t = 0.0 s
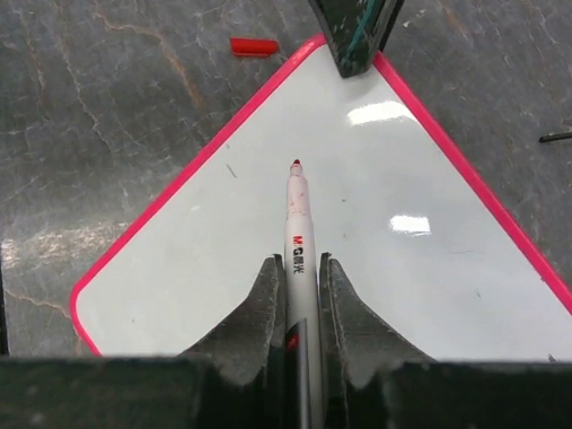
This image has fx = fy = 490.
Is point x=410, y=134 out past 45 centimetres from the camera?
no
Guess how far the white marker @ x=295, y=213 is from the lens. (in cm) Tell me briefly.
That's 16.4 centimetres.
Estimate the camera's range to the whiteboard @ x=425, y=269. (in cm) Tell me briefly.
Depth: 23.4 centimetres.
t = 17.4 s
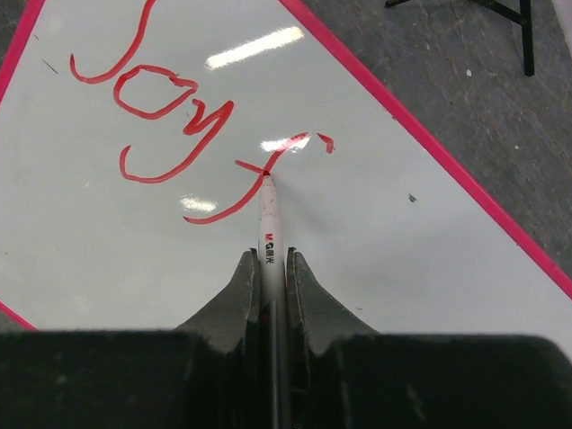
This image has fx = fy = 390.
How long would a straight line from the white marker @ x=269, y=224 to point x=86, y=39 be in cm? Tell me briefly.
Straight line: 12.1 centimetres.
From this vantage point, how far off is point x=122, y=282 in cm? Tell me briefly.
23.5 centimetres.
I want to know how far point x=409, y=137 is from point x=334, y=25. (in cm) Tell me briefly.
Roughly 26.2 centimetres in a straight line.
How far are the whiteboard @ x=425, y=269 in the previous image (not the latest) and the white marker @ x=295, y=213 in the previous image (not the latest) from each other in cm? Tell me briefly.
~9.9 centimetres
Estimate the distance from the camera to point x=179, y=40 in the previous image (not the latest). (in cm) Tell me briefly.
It's roughly 43.7 centimetres from the lens.
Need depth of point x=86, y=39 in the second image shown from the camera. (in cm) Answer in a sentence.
The camera is 17.6 centimetres from point x=86, y=39 in the second image shown.
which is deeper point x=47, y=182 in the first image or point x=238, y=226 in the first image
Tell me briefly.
Point x=47, y=182 in the first image is the farther one.
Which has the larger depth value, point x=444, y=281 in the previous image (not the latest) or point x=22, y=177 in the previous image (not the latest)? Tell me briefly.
Point x=22, y=177 in the previous image (not the latest).
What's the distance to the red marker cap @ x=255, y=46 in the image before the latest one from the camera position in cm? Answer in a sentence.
The camera is 43.7 centimetres from the red marker cap @ x=255, y=46 in the image before the latest one.
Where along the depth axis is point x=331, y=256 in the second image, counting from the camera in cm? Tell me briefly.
It's 19.7 centimetres away.
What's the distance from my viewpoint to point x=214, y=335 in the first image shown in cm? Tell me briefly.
About 8.8 centimetres.
